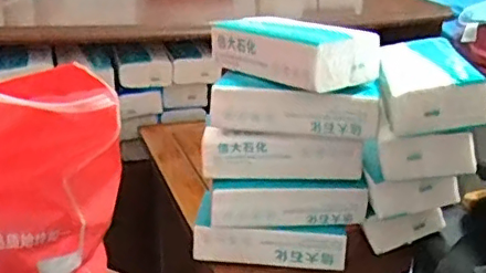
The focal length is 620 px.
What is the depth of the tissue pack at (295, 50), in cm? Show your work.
Edges: (210, 40), (379, 66)
Physical span ≈ 18.2 cm
Span in pixels = √((379 - 210)² + (66 - 40)²) = 171 px
Depth = focal length × physical span / span in pixels = 620 × 18.2 / 171 = 66.0 cm
